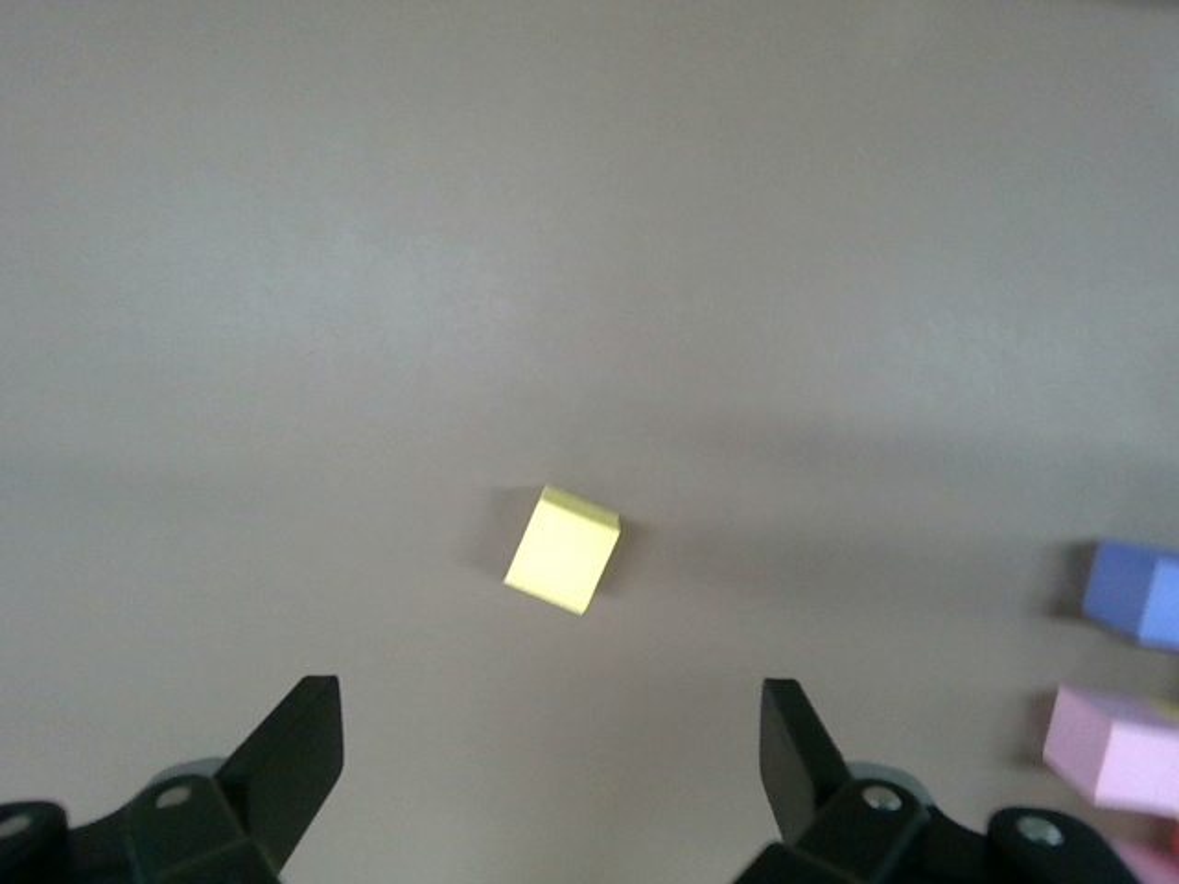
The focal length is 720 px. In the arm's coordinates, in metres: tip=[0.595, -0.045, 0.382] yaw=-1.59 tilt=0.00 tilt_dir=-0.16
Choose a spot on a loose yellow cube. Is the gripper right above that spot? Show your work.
Loose yellow cube: pixel (562, 547)
Spot straight below the gripper: (582, 487)
Offset right in the picture: about -0.013 m
Offset up in the picture: about -0.033 m
Picture right, in the arm's axes = (cos(yaw), sin(yaw)) = (cos(-1.59), sin(-1.59)) = (-0.019, -1.000)
Picture up, in the arm's axes = (-sin(yaw), cos(yaw)) = (1.000, -0.019)
Move = offset right * picture right + offset up * picture up = -0.013 * (-0.019, -1.000) + (-0.033) * (1.000, -0.019) = (-0.033, 0.014) m
Goal = tip + move = (0.595, -0.045) + (-0.033, 0.014) = (0.562, -0.031) m
Length of the move = sqrt((-0.033)^2 + 0.014^2) = 0.036 m
Lined up (within 0.02 m)? 0.036 >= 0.02, so no
